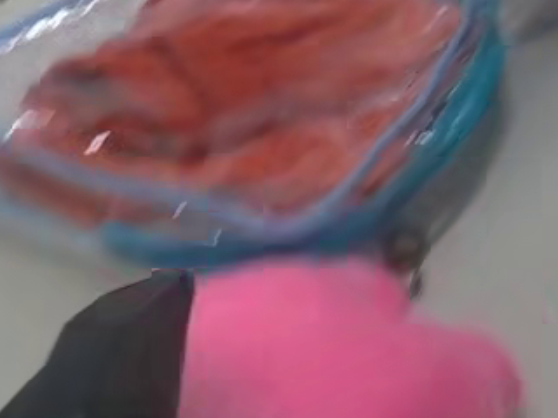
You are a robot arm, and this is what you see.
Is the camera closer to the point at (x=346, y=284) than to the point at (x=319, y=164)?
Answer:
yep
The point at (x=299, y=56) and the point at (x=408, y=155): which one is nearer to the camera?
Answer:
The closer one is the point at (x=408, y=155).
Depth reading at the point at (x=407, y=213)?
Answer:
Depth: 26.9 cm.
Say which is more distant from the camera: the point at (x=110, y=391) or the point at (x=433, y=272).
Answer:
Farther: the point at (x=433, y=272)
